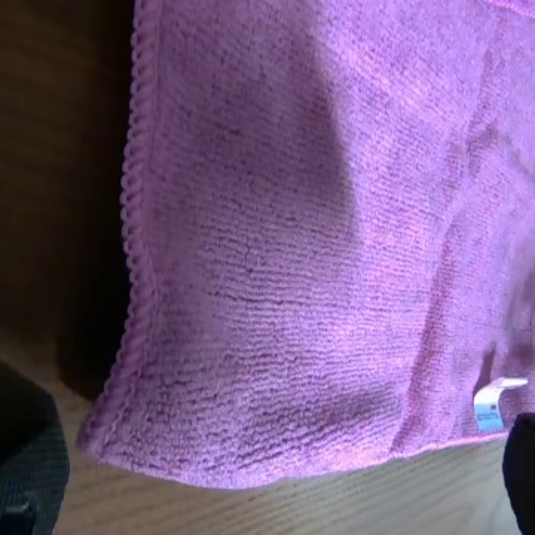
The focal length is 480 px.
Question: What's the z-distance of the purple cloth located at (358, 131) from the camera? In centimeters, please. Tell me briefly.
Answer: Depth: 14.6 cm.

Question: In the picture from the camera on the wrist, what's the up/down difference between the purple cloth located at (358, 131) and the gripper's direction line? In centimeters, please. Tell me briefly.
Answer: About 4.5 cm up.

Question: How far laterally do the gripper fingers have to travel to be aligned with the purple cloth located at (358, 131)? In centimeters, please. Tell me briefly.
Answer: Just about 2.5 cm to the right.

